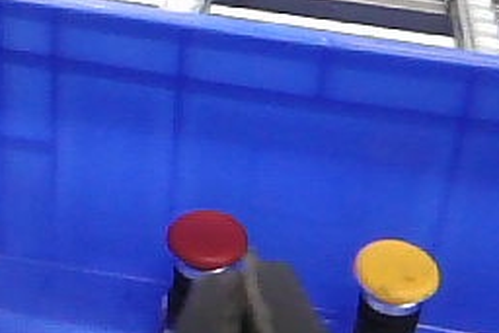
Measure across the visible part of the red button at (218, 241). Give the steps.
Actual span ≈ 3.6 cm
Edge pixels: (168, 241), (248, 241)
Apparent span = 248 − 168 = 80 px
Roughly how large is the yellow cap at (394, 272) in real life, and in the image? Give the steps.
Actual span ≈ 3.7 cm
Edge pixels: (355, 272), (439, 272)
Apparent span = 439 − 355 = 84 px
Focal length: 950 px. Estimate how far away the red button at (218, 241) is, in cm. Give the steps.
Depth = focal length × actual span ÷ apparent span = 950 × 3.6 ÷ 80 = 42.8 cm
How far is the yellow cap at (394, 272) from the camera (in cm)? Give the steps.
Depth = focal length × actual span ÷ apparent span = 950 × 3.7 ÷ 84 = 41.8 cm
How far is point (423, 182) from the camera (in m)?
0.46
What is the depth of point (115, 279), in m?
0.51
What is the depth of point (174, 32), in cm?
44.8
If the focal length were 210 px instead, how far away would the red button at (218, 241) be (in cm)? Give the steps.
Depth = focal length × actual span ÷ apparent span = 210 × 3.6 ÷ 80 = 9.4 cm
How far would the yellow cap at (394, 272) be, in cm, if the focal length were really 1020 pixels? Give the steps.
Depth = focal length × actual span ÷ apparent span = 1020 × 3.7 ÷ 84 = 44.9 cm
